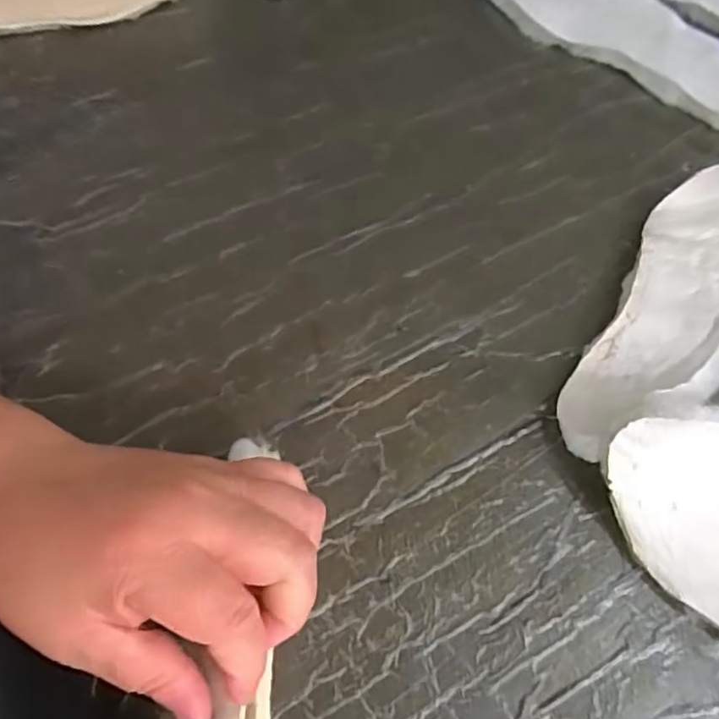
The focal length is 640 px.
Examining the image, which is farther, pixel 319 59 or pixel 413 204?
pixel 319 59

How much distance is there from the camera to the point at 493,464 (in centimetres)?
36.6

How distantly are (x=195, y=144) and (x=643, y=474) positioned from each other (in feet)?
1.285

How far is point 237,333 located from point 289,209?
0.108 metres

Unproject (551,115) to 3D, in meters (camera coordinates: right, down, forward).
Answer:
(0.154, -0.194, 0.508)

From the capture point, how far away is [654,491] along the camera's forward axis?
330 millimetres

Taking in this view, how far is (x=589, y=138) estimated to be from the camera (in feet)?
1.632

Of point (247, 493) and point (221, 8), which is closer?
point (247, 493)

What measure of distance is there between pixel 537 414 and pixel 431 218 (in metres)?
0.168

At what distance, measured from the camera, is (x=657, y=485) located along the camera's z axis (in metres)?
0.330

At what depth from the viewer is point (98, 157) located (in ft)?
1.623

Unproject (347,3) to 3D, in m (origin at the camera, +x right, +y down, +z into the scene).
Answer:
(-0.008, -0.314, 0.591)

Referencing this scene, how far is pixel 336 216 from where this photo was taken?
46.6 cm

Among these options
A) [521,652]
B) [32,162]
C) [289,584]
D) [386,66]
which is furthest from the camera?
[386,66]

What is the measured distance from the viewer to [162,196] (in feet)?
1.555

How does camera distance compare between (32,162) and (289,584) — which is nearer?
(289,584)

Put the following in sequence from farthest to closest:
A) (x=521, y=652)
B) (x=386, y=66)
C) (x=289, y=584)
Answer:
(x=386, y=66) → (x=521, y=652) → (x=289, y=584)

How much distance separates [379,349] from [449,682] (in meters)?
0.200

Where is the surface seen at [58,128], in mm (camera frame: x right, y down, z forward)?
(-219, -169, 507)

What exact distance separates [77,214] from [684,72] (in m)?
0.489

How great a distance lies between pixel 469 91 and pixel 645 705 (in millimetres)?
454

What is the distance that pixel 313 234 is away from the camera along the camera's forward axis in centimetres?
45.9

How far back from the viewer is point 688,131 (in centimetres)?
50.5
